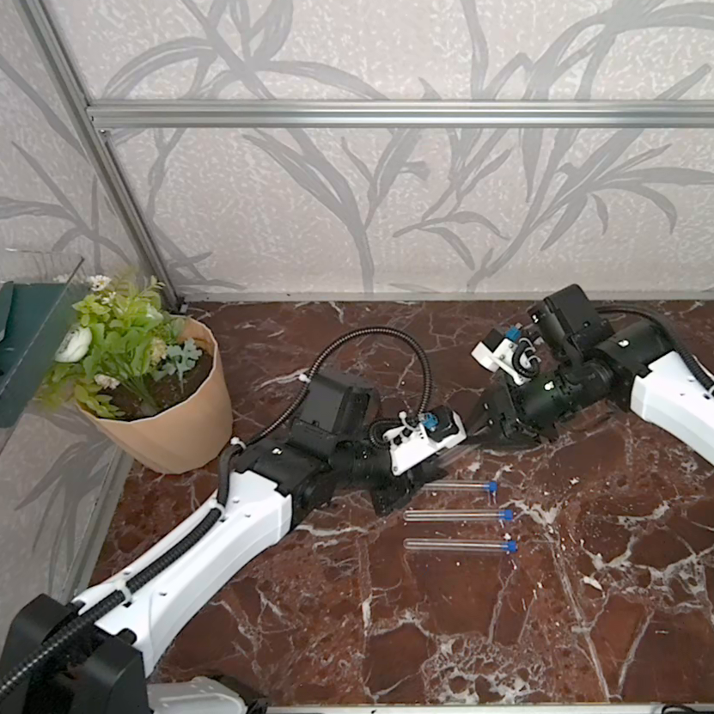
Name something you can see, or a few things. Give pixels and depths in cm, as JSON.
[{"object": "terracotta pot with green plant", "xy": [144, 373], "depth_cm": 87.9}]
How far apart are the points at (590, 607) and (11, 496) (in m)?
0.79
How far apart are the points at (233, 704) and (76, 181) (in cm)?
78.8
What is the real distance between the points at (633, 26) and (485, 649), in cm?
87.4
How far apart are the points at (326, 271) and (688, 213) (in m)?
0.68
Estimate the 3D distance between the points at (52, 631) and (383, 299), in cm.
89.0
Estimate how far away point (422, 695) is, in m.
0.79
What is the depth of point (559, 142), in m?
1.02
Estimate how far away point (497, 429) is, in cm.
71.0
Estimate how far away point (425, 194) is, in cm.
110.0
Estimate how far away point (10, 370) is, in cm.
65.0
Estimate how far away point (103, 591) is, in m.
0.45
